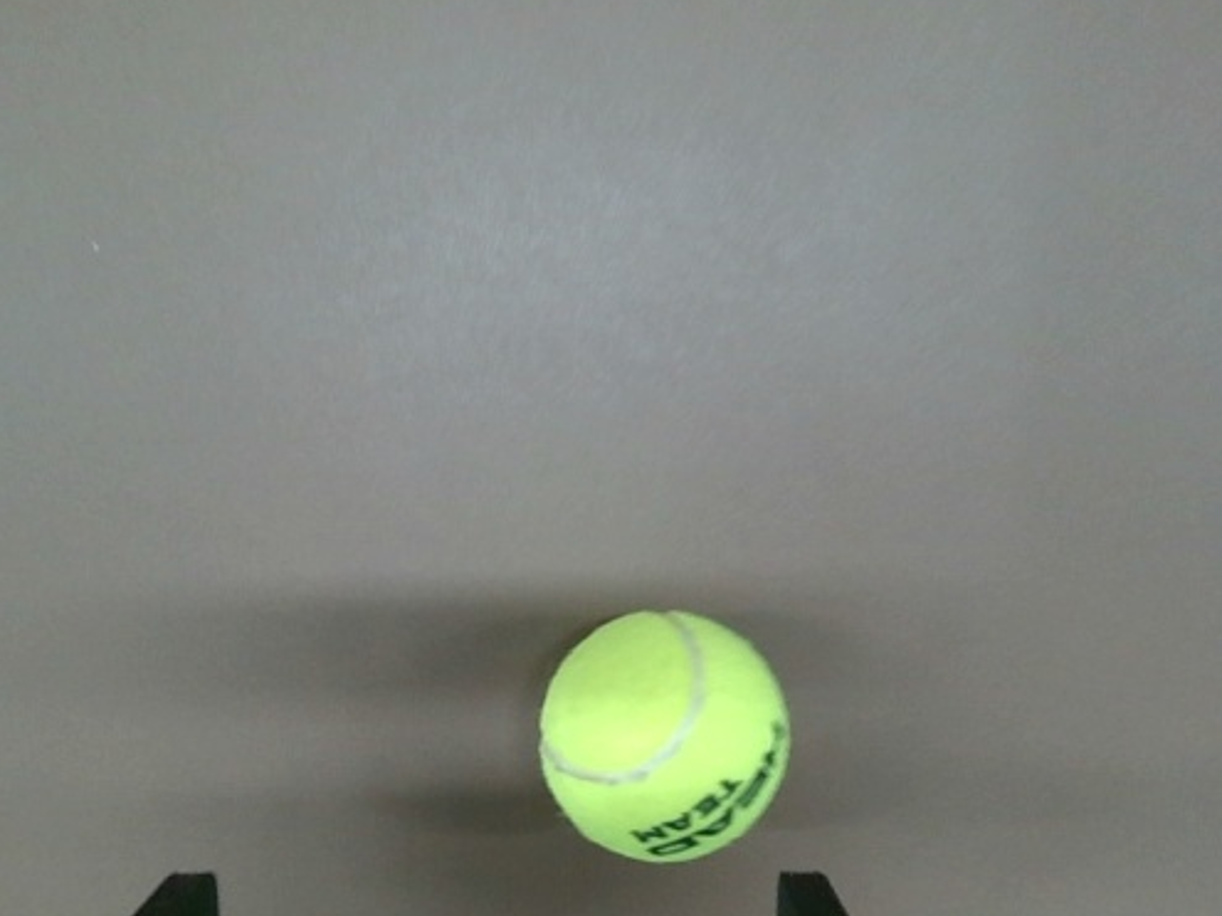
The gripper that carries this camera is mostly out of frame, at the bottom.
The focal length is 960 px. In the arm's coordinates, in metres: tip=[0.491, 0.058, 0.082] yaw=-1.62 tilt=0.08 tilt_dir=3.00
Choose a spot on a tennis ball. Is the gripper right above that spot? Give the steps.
Tennis ball: at (665, 717)
Spot straight below the gripper: (522, 721)
Offset right in the image ~ 0.031 m
Offset up in the image ~ 0.024 m
Image right, in the arm's axes = (cos(yaw), sin(yaw)) = (cos(-1.62), sin(-1.62)) = (-0.049, -0.999)
Image up, in the arm's axes = (-sin(yaw), cos(yaw)) = (0.999, -0.049)
Move = offset right * image right + offset up * image up = 0.031 * (-0.049, -0.999) + 0.024 * (0.999, -0.049) = (0.022, -0.032) m
Target = tip + move = (0.491, 0.058) + (0.022, -0.032) = (0.513, 0.026) m
Length of the move = sqrt(0.022**2 + (-0.032)**2) = 0.039 m
Lined up (within 0.02 m)? 0.039 >= 0.02, so no
